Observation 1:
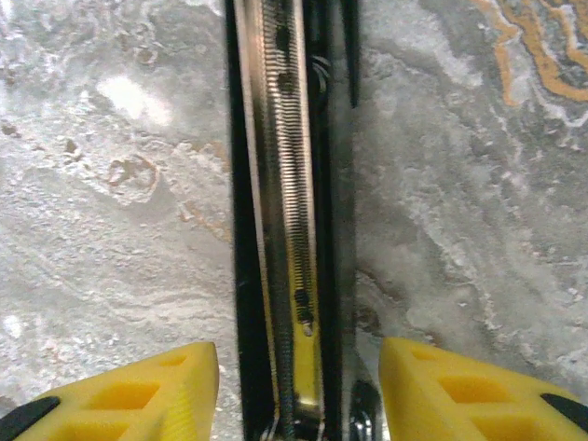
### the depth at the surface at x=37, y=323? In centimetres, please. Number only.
14.9

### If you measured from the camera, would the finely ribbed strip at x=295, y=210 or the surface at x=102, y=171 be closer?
finely ribbed strip at x=295, y=210

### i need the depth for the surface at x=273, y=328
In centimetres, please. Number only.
8.0

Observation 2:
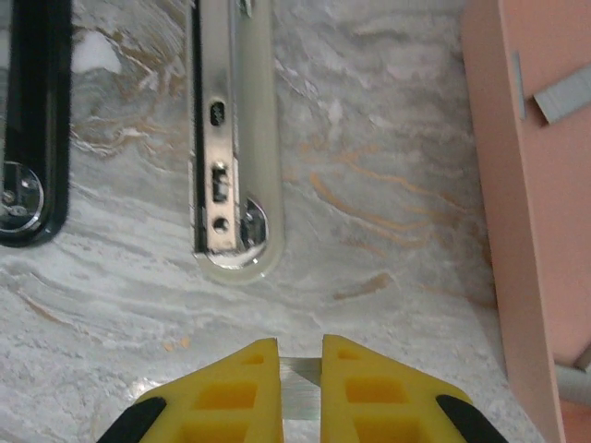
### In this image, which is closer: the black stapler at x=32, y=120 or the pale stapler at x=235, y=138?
pale stapler

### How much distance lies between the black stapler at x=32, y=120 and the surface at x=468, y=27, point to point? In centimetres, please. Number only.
17.2

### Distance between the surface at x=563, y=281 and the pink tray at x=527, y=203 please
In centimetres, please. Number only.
6.2

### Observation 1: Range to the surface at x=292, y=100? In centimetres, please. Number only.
7.2

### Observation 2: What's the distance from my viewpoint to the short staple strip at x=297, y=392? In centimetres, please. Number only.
9.9

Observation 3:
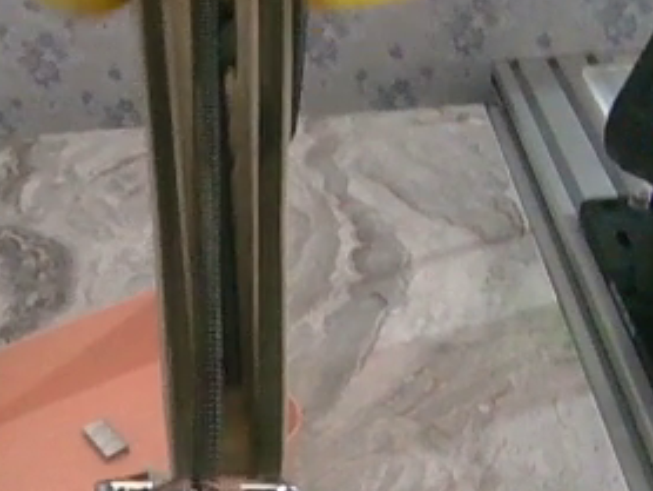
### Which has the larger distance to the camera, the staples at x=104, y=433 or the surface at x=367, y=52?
surface at x=367, y=52

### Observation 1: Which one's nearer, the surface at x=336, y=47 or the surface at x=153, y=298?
surface at x=336, y=47

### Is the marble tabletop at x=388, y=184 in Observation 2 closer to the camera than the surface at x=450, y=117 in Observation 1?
No.

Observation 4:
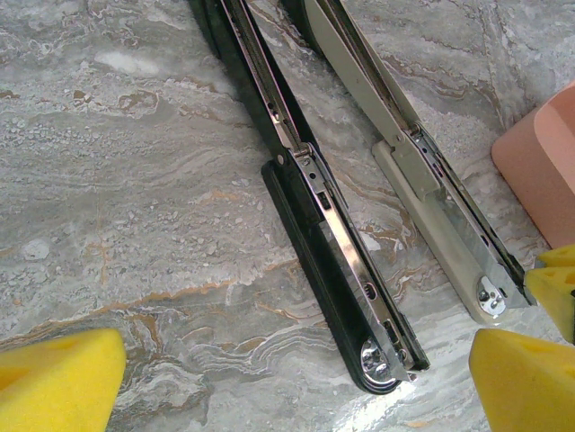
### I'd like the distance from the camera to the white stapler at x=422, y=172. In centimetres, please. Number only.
23.0

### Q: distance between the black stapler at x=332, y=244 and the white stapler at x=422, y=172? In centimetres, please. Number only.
8.4

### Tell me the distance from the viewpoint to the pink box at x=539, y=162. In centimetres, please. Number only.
25.7

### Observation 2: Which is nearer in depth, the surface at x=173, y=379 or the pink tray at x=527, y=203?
pink tray at x=527, y=203

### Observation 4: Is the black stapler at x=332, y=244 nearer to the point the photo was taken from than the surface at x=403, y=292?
Yes.

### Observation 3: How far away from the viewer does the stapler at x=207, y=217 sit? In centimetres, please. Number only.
9.2

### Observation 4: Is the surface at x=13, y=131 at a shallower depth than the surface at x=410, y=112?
Yes.

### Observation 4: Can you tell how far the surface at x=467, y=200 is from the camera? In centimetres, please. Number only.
23.1

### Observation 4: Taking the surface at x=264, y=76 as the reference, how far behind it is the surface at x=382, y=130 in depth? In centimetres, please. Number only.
3.5

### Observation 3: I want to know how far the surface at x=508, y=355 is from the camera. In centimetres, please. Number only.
50.1

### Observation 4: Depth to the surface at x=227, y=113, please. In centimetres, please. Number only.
21.9

